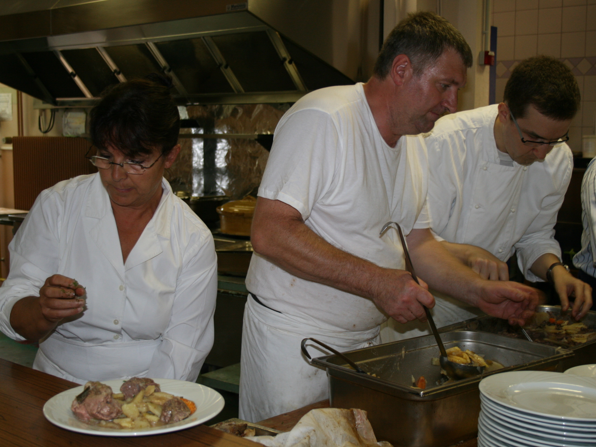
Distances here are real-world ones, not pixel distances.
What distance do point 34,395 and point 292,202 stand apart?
69cm

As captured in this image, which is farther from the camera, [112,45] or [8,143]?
[8,143]

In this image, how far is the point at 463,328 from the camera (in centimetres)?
165

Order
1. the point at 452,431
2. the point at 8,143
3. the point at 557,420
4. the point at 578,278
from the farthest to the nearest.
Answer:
the point at 8,143, the point at 578,278, the point at 452,431, the point at 557,420

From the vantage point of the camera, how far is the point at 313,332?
5.15 ft

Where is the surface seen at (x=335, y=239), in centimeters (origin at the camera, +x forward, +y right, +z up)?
(152, 10, -4)

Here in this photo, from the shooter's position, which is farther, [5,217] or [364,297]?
[5,217]

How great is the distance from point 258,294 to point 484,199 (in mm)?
970

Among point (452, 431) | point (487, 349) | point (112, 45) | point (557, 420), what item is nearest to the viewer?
point (557, 420)

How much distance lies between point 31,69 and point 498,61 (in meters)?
4.23

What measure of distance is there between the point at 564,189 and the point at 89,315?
1783 millimetres

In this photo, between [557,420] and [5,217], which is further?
[5,217]

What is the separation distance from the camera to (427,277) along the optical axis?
1781 millimetres

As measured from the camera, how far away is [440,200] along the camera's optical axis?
205 cm

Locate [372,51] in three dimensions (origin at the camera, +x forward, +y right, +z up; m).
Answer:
(3.40, 0.46, 1.07)

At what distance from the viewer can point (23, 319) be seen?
1.39m

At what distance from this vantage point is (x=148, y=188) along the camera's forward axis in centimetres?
155

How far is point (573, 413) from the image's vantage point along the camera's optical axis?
877 mm

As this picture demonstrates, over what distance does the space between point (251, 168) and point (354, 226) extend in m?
2.73

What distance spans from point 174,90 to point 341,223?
120 inches

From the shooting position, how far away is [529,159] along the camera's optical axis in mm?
1964

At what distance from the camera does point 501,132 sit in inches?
79.9

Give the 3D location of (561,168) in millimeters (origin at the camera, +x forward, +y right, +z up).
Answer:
(2120, 1030, 216)
